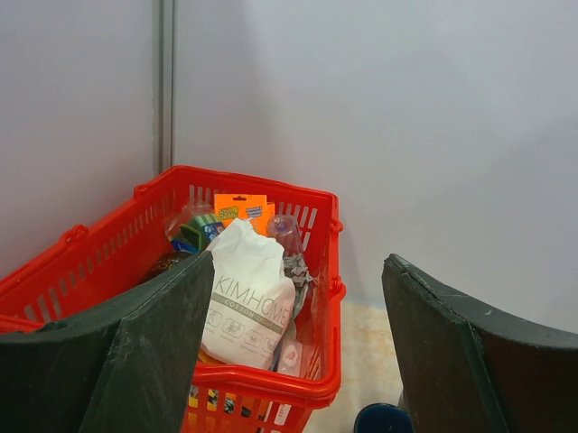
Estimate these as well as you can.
Prompt: Lateral offset, tool tip to the white pouch near x=249, y=313 in metres?
Response: 0.052 m left

Prompt: Lateral offset, tool tip to the red basket near x=97, y=262 in metres?
Response: 0.251 m left

Prompt: For this image, determine the depth of the white pouch near x=249, y=313. [metres]
Response: 0.400 m

Prompt: What is the projected distance from the fingertips to the red basket near x=97, y=262 along the approach direction in metres?
Response: 0.158 m

